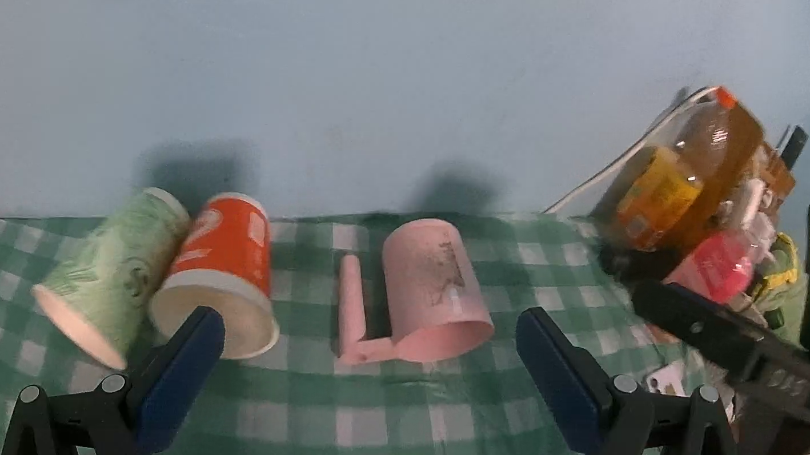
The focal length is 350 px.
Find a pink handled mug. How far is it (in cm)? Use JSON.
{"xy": [430, 290], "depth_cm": 23.1}
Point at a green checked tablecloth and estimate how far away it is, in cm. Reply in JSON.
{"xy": [371, 438], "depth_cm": 20.9}
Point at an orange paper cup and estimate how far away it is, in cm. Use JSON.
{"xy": [222, 278], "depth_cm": 18.8}
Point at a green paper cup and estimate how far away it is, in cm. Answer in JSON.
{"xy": [111, 273], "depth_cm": 18.0}
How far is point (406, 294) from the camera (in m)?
0.241
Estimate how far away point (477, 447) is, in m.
0.213
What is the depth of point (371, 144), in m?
0.295
